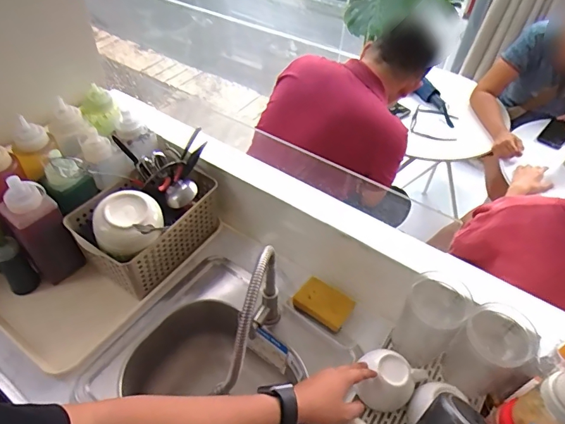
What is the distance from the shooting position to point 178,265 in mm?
842

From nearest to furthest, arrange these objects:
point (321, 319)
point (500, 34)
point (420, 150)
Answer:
point (321, 319) → point (420, 150) → point (500, 34)

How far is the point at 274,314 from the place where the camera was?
786 millimetres

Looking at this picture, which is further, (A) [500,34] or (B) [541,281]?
(A) [500,34]

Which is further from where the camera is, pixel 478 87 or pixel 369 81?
pixel 478 87

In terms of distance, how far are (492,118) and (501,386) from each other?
103.6 centimetres

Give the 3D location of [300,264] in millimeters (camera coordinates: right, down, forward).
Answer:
(36, 110, 907)

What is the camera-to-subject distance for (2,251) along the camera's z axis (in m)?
0.711

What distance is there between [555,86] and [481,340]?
116.4cm

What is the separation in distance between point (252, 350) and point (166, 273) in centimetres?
22.5

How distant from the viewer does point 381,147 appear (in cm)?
111.6

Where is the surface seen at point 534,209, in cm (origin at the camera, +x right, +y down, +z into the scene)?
(53.9, -0.5, 95.7)

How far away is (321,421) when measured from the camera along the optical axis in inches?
21.90

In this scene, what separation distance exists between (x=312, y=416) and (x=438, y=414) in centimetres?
17.0

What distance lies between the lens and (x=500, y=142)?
1.381 metres

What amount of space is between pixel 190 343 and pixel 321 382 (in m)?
0.355

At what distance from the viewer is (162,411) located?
1.455 ft

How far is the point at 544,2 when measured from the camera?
168.7 cm

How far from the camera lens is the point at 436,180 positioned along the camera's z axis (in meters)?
2.120

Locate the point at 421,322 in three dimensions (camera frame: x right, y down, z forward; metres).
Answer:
(0.206, 0.165, 0.656)

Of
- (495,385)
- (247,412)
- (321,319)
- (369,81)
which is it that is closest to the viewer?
(247,412)

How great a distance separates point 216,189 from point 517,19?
158.9cm

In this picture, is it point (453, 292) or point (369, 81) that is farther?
point (369, 81)
